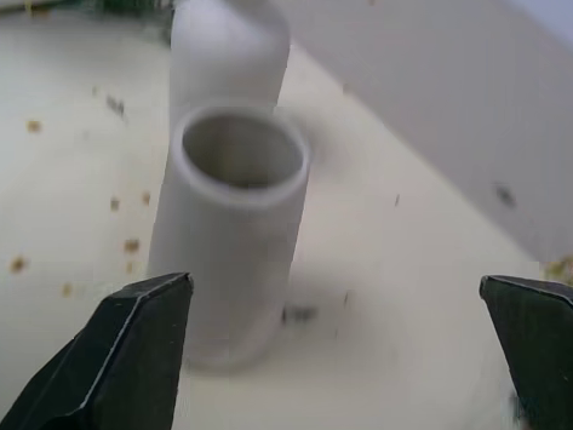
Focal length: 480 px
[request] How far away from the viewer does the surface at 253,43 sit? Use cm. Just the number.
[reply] 29.6
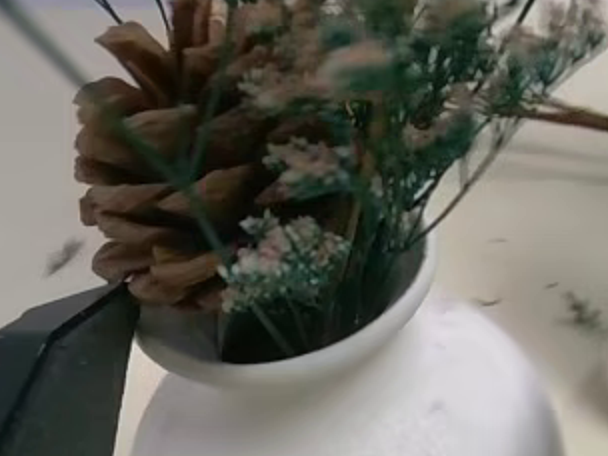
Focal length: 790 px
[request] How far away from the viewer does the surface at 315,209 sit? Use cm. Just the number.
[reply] 9.9
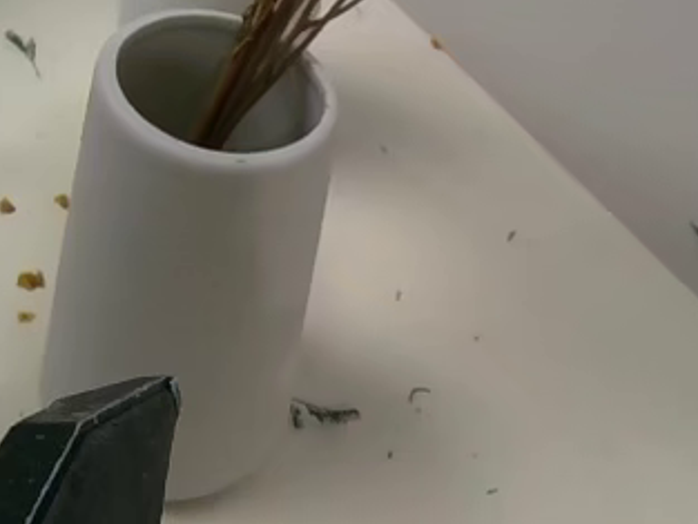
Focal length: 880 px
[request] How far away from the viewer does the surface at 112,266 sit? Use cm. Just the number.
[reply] 22.1
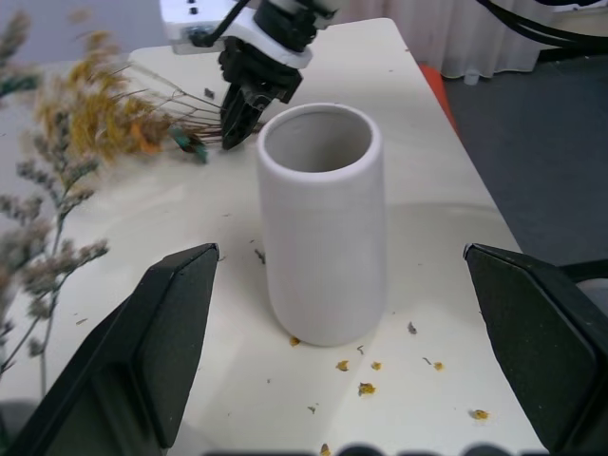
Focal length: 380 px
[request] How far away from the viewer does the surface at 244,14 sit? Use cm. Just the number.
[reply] 27.9
